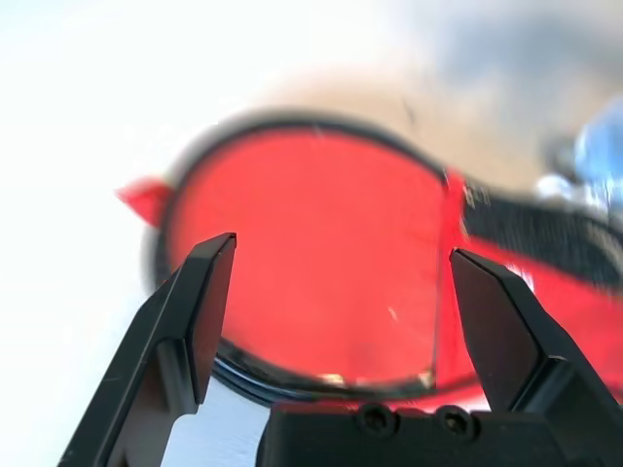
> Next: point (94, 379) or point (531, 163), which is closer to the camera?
point (94, 379)
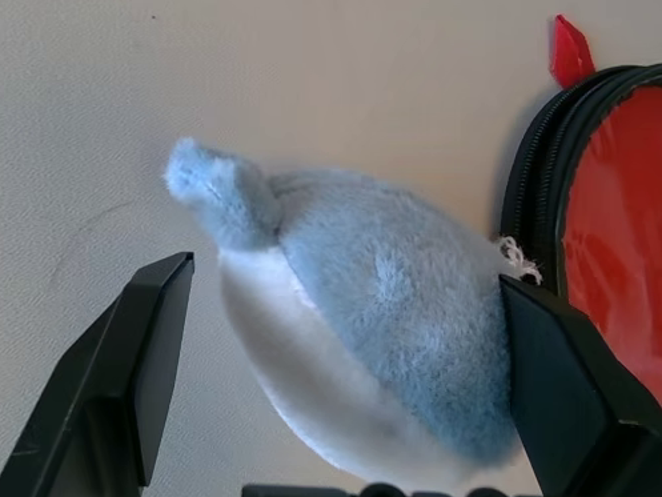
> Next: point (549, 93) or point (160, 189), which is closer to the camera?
point (160, 189)
